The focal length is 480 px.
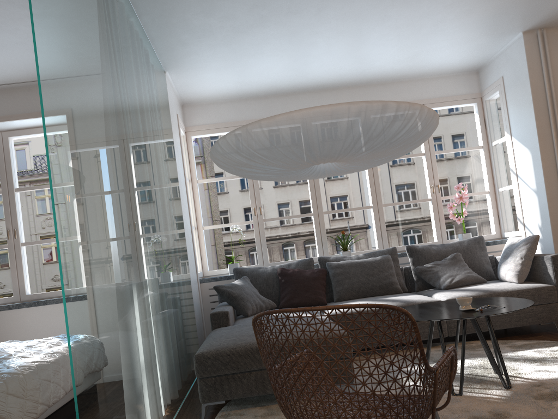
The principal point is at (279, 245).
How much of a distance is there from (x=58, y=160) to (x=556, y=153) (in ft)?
14.9

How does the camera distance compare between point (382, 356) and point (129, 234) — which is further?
point (129, 234)

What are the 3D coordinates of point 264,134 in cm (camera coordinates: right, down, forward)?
(-8, -59, 256)

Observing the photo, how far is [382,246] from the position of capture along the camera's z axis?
18.0 feet

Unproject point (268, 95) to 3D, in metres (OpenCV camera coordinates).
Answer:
(-0.12, -1.72, 5.50)

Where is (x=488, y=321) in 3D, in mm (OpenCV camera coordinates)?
(1244, 447, 2861)

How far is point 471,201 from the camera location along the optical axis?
51249 mm

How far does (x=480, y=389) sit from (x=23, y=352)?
2.71 m

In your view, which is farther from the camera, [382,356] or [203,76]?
[203,76]

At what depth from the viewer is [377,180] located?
5521 millimetres

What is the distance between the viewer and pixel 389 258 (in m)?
4.77

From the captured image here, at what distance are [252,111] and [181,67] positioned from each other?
1.19 metres

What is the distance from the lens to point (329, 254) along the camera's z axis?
59222 millimetres

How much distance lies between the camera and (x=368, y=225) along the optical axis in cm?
5771

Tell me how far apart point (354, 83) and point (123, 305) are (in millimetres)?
4204

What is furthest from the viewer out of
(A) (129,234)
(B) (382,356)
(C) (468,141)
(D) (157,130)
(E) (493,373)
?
(C) (468,141)

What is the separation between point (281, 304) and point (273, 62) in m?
2.32

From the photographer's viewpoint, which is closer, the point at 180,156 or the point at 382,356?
the point at 382,356

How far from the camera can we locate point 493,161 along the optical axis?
5.53 metres

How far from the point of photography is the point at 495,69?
5.25 meters

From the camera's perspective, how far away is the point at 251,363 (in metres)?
2.90

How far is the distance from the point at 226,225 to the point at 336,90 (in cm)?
199

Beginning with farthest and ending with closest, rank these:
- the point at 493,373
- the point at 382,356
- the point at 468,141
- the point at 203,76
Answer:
1. the point at 468,141
2. the point at 203,76
3. the point at 493,373
4. the point at 382,356
